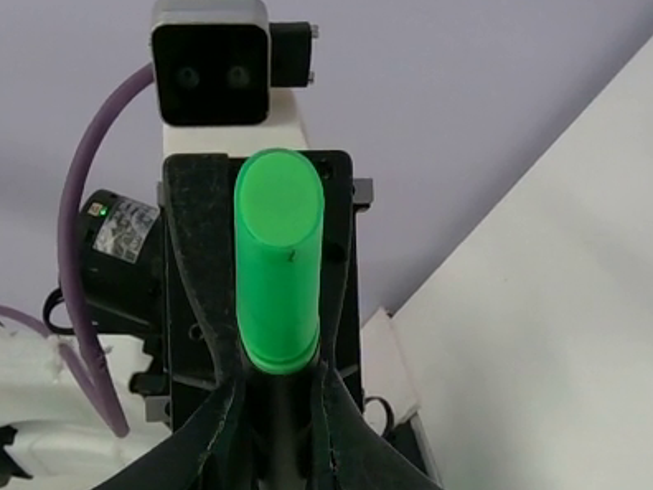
depth of point x=543, y=350: 49.1cm
camera-to-point x=139, y=223 distance: 30.0cm
which nearer point x=568, y=241 or point x=37, y=258: point x=568, y=241
point x=33, y=73 depth estimate: 58.7cm
point x=515, y=400 z-depth: 48.3cm
direct distance point x=568, y=241–point x=99, y=200: 38.7cm
